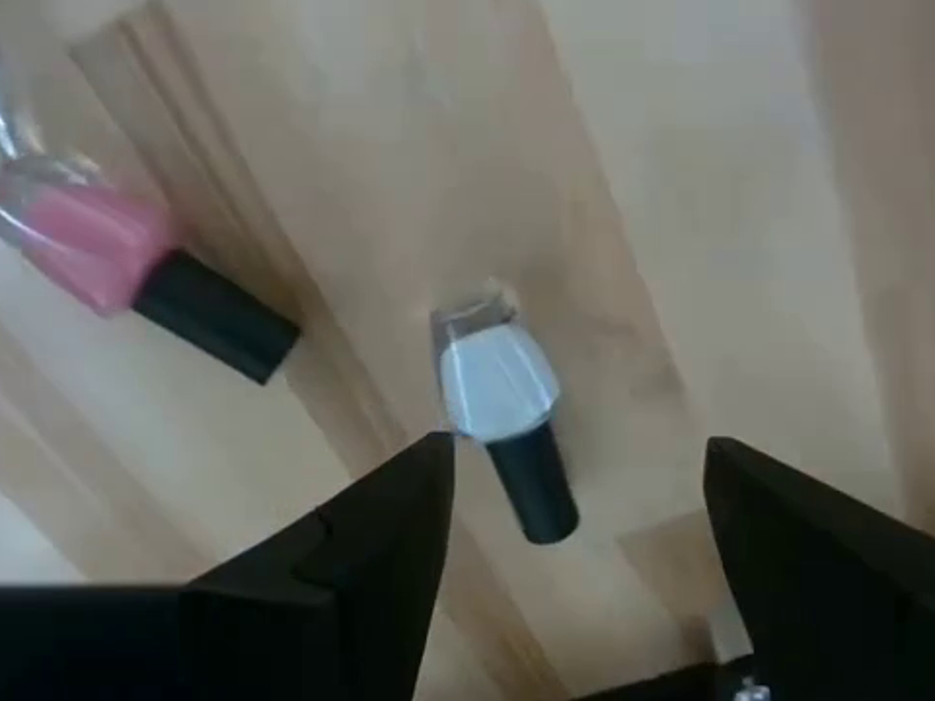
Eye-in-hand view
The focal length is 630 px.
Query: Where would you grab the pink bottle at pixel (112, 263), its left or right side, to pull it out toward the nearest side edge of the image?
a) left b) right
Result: a)
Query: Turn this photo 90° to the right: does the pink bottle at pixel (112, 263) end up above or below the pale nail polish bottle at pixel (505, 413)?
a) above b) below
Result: a)
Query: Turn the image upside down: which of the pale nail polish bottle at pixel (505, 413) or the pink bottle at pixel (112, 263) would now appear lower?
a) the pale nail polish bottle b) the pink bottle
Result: b)
